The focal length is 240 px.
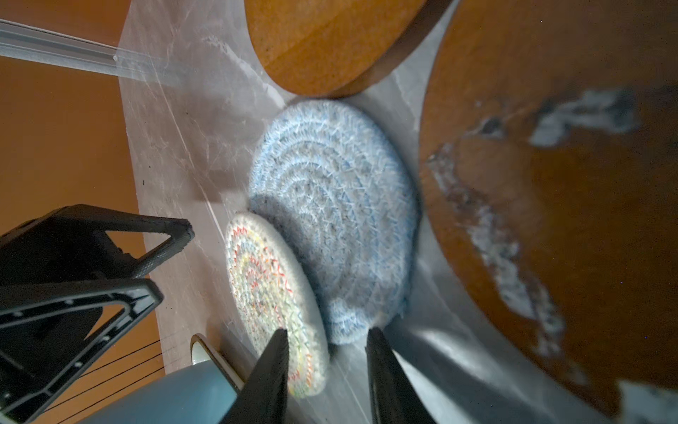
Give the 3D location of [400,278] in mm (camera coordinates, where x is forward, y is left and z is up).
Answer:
(83, -24, -24)

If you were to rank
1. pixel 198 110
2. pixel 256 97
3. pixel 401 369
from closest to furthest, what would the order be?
pixel 401 369 < pixel 256 97 < pixel 198 110

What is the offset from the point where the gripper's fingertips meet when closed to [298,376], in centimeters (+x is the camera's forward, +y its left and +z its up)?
(2.4, 1.5, -3.0)

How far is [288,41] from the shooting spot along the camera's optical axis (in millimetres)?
99

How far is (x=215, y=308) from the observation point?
0.243 metres

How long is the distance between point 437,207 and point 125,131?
683mm

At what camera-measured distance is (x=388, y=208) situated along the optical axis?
0.079m

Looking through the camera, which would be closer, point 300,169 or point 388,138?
point 388,138

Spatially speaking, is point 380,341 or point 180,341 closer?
point 380,341

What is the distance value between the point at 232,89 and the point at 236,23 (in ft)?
0.116

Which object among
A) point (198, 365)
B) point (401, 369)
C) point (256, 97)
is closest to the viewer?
point (401, 369)

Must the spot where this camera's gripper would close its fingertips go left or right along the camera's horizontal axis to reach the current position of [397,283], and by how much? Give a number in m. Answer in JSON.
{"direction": "right", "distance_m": 0.024}

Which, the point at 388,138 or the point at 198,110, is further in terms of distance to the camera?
the point at 198,110

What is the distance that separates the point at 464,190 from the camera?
6.0cm

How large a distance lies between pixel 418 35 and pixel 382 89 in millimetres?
18

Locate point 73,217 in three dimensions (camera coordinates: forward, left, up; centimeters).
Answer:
(15.6, 17.0, -0.8)

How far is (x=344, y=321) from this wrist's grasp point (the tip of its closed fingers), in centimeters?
1.3

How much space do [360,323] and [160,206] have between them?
0.378m

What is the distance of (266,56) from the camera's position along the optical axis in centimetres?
11.0

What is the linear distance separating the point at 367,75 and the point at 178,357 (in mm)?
534

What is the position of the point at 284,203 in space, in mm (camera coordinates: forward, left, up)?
(122, 24, 1)

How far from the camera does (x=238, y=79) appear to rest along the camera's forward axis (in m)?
0.151

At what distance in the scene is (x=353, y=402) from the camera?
0.116m

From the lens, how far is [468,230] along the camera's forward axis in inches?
2.37

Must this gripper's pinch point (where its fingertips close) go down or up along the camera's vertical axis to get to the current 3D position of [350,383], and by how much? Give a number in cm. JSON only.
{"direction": "down", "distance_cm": 3.1}

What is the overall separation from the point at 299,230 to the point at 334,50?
72mm

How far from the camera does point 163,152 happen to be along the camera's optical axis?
30.4cm
